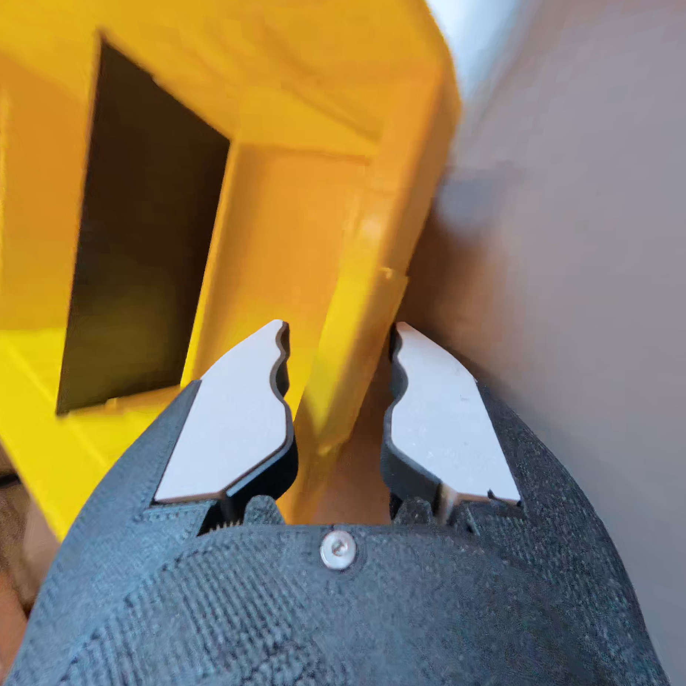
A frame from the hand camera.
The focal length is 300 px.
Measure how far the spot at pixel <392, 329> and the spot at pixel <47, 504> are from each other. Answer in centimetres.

16.9

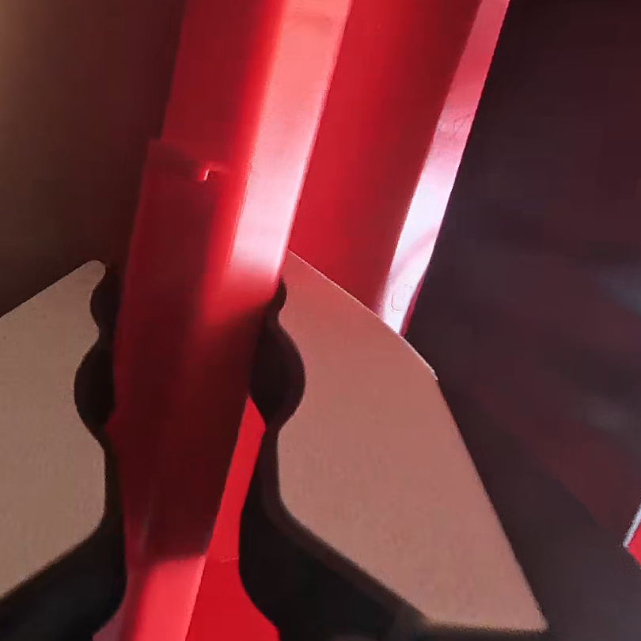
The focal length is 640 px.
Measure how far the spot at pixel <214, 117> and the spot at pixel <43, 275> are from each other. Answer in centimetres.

6.4

